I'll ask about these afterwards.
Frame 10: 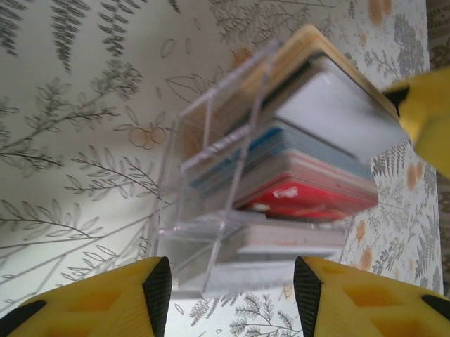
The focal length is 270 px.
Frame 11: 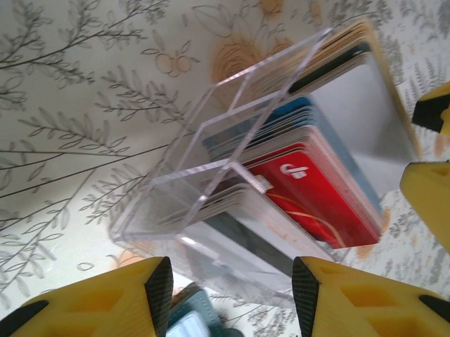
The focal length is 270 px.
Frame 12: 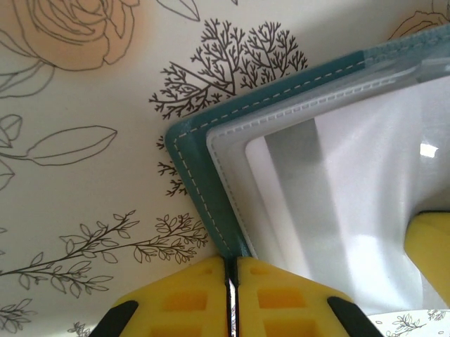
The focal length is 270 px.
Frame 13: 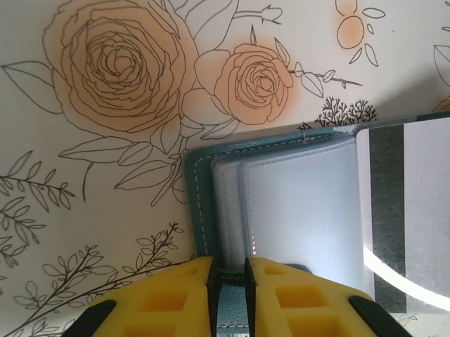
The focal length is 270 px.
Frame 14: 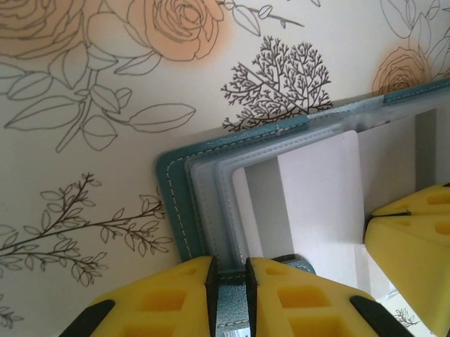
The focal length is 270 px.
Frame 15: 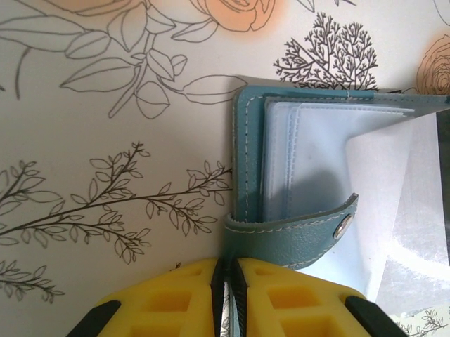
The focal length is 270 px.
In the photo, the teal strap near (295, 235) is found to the right of the gripper.
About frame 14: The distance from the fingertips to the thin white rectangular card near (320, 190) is 4.4 cm.
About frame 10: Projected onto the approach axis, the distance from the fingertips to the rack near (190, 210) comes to 4.6 cm.
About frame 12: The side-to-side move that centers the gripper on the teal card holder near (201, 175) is 0.9 cm to the left.
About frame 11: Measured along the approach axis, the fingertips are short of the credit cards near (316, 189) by 3.1 cm.
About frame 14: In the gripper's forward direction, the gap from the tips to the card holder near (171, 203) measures 0.6 cm.
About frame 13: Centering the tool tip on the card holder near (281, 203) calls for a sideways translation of 1.7 cm to the right.
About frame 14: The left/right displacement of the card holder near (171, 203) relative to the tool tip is 2.0 cm to the left.
